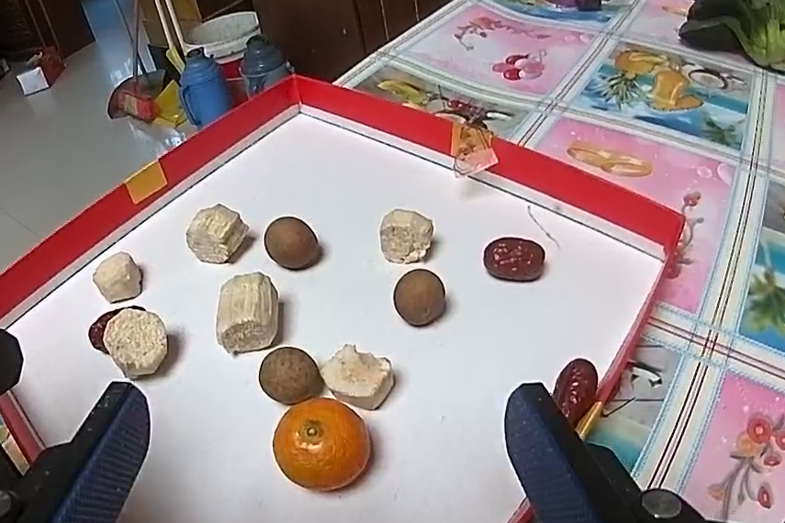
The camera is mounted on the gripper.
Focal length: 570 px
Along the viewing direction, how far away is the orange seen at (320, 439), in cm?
17.4 cm
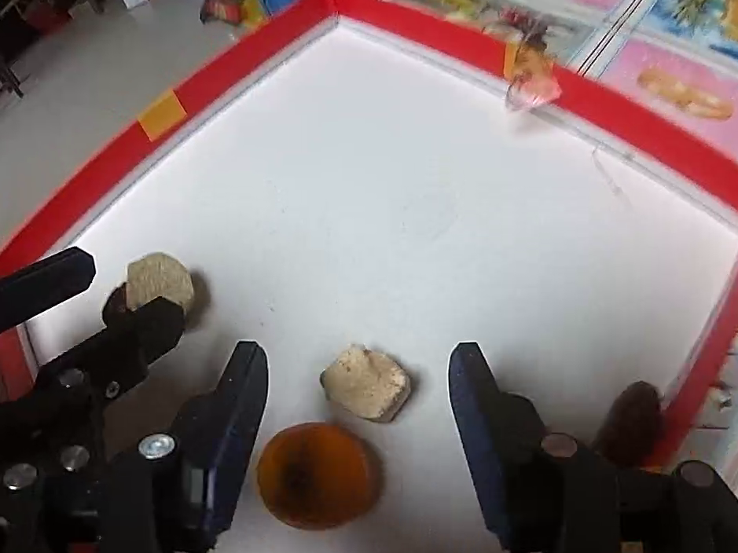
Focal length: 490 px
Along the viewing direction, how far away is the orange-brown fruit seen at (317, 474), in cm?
11.6 cm
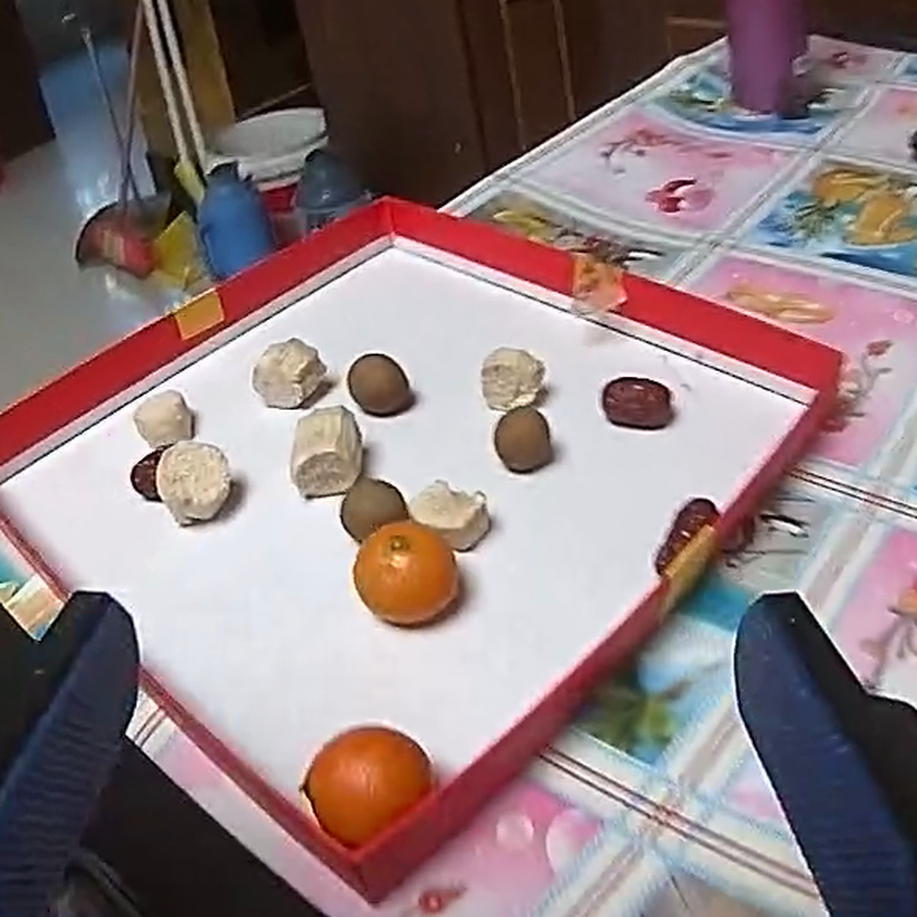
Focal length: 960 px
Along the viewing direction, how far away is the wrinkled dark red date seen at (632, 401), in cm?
35.8 cm
